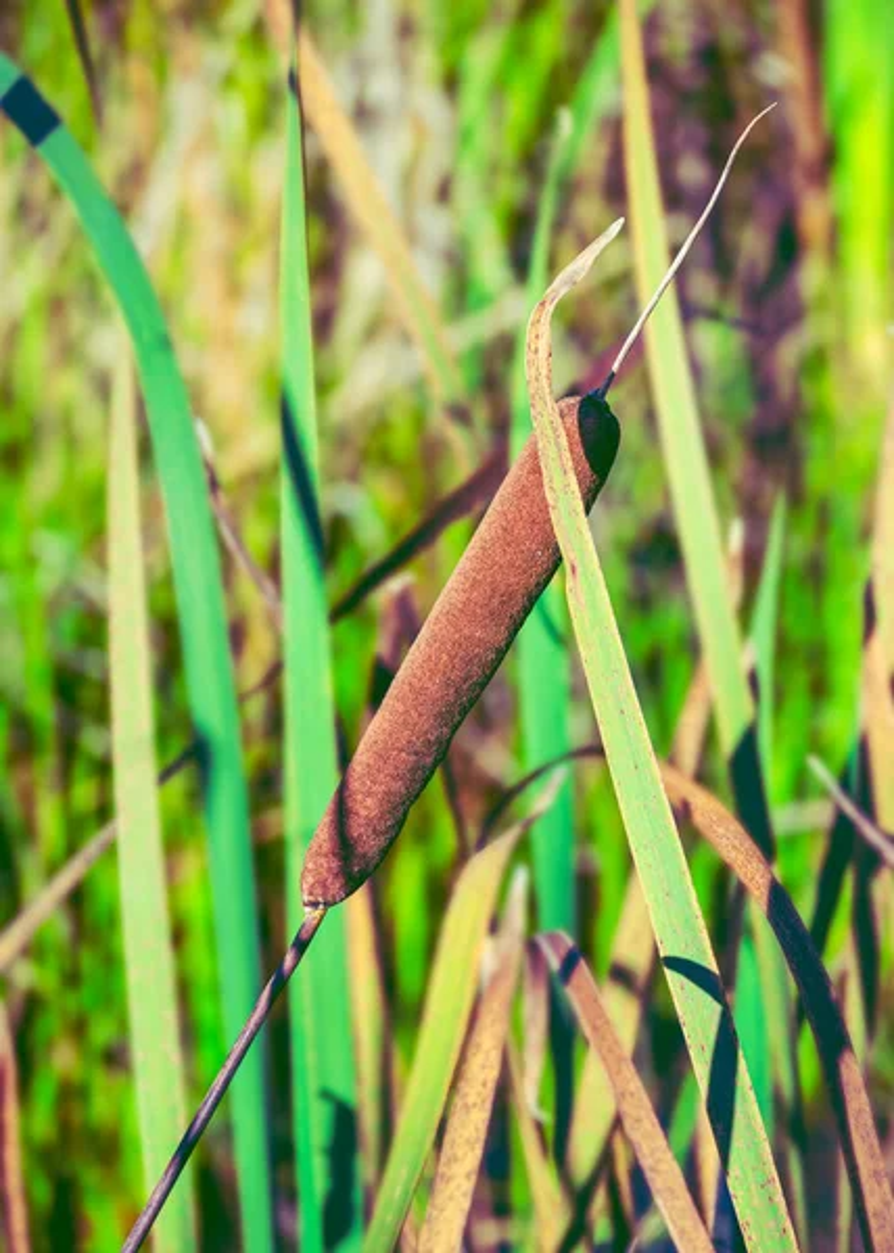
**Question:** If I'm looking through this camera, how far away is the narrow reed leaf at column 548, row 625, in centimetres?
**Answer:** 61.8 centimetres.

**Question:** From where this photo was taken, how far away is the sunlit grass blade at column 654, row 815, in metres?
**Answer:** 0.427 metres.

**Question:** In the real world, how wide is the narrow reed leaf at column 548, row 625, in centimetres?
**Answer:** 1.5 centimetres.

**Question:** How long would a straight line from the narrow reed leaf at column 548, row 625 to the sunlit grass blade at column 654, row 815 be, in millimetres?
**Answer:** 196 millimetres.

